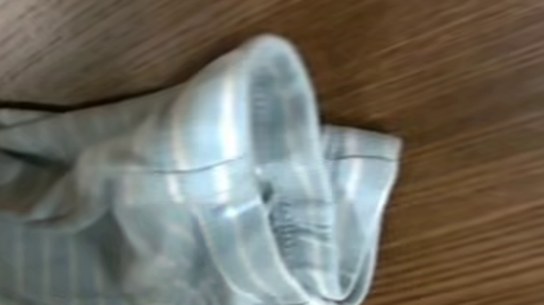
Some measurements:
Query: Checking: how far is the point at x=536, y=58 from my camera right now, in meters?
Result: 0.125 meters.
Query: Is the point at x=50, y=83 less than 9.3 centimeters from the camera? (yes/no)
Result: No.
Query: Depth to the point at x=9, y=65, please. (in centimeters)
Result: 14.5 centimeters.
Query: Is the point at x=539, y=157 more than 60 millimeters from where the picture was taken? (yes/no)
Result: Yes.
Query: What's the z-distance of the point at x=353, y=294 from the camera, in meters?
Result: 0.159 meters.
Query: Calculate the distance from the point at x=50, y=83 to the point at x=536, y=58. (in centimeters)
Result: 14.5 centimeters.
